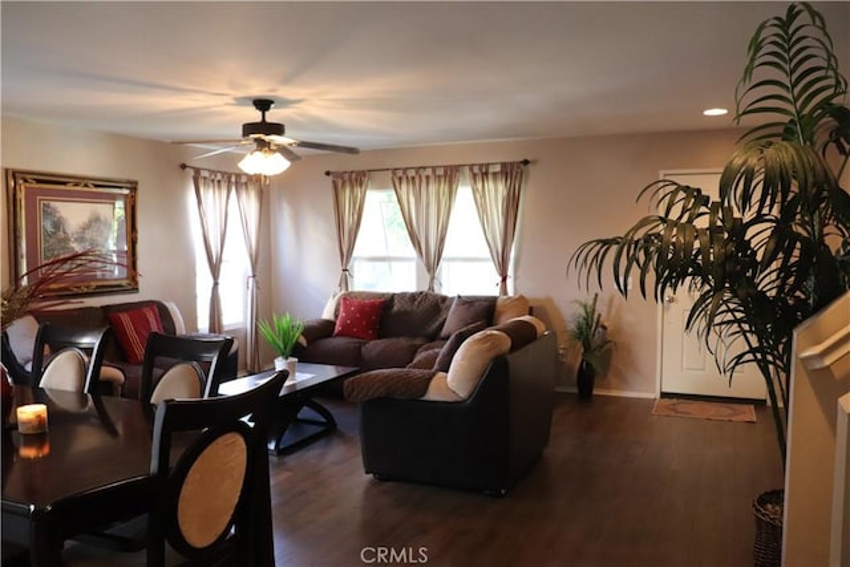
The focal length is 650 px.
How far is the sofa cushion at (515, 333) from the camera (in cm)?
387.3
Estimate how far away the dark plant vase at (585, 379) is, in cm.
585.9
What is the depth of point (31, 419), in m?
2.104
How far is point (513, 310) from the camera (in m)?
5.820
